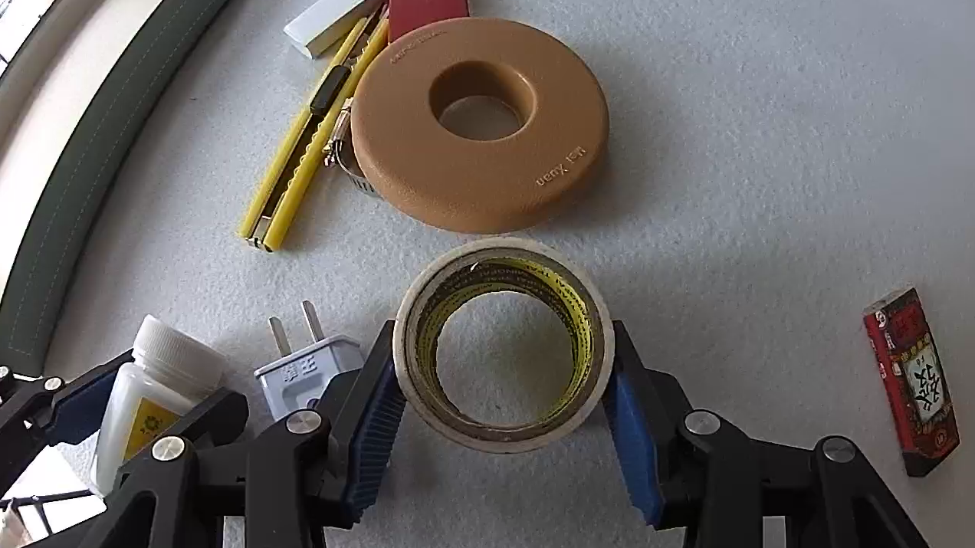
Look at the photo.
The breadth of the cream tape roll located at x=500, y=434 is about 5cm.
